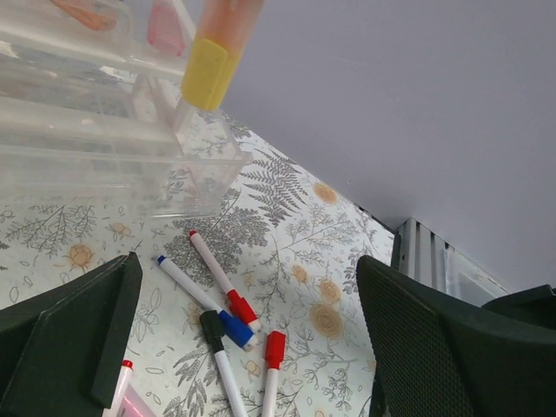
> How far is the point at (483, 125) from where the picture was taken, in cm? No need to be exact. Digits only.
55
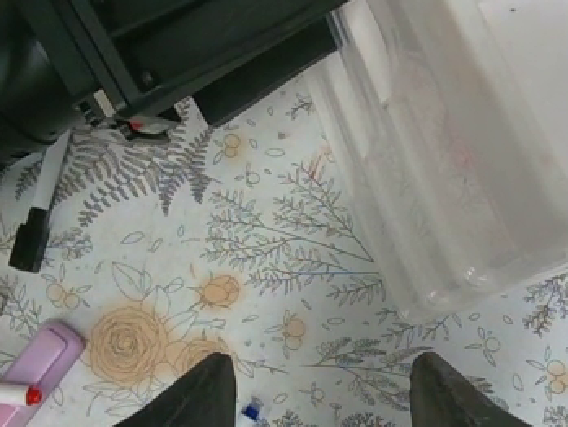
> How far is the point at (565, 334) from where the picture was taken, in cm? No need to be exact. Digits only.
37
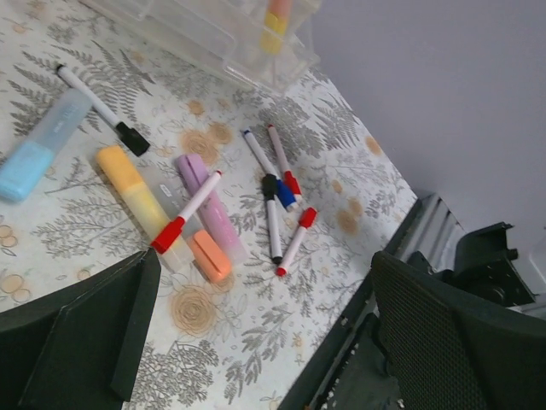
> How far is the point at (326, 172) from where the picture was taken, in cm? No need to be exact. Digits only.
52
